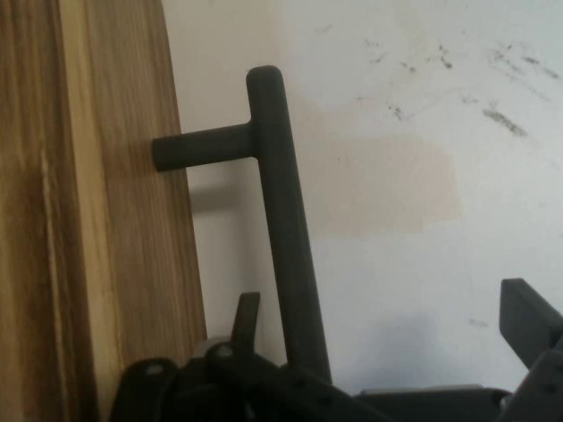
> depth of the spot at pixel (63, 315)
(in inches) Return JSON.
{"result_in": 5.6}
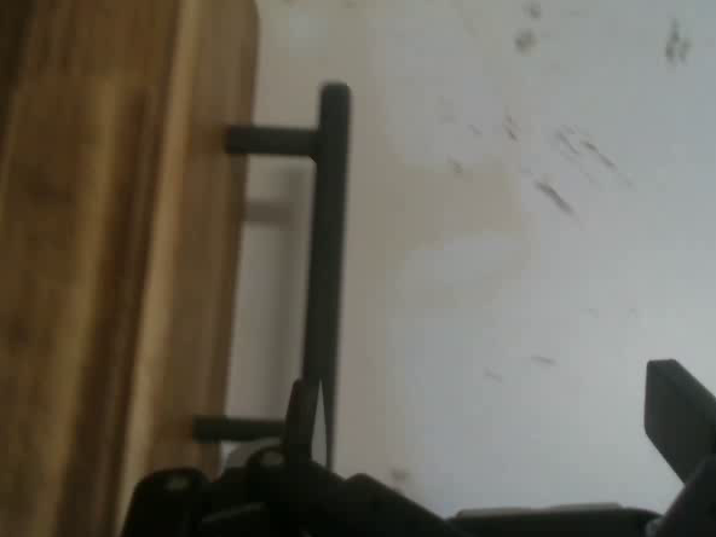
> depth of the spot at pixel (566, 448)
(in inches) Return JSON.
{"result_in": 13.7}
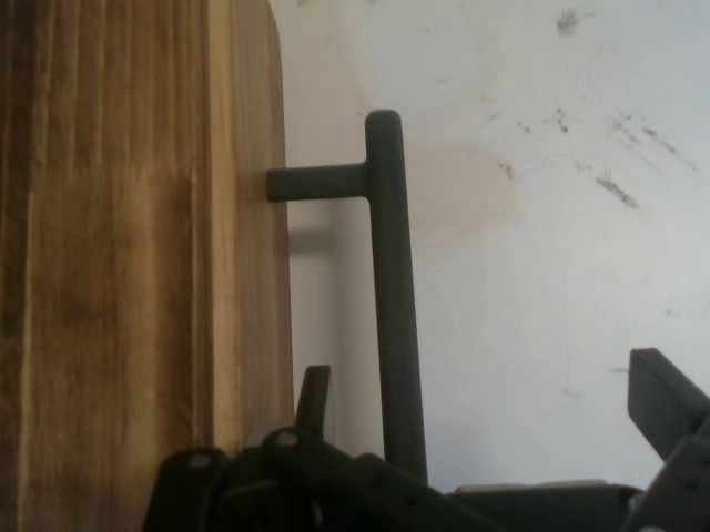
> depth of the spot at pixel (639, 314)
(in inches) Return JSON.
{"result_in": 12.4}
